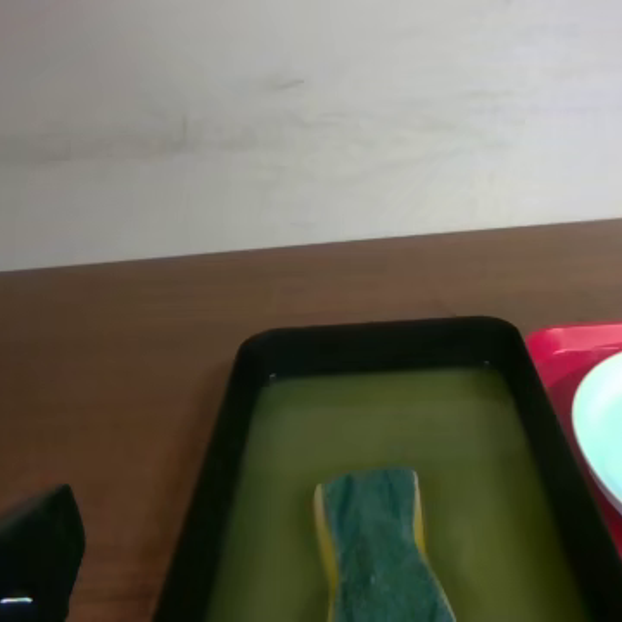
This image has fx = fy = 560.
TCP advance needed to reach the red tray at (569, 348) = 0.287 m
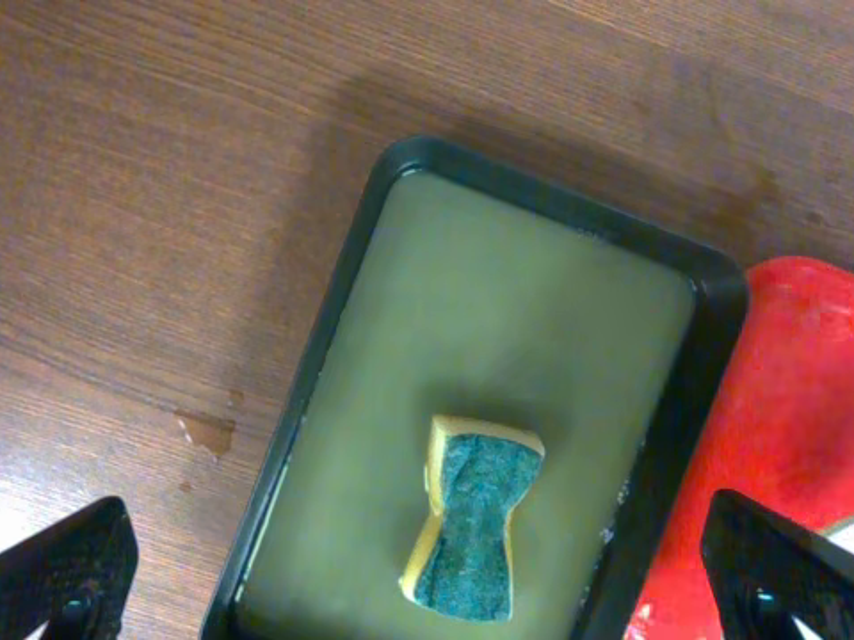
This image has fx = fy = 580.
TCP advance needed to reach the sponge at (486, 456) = 0.150 m
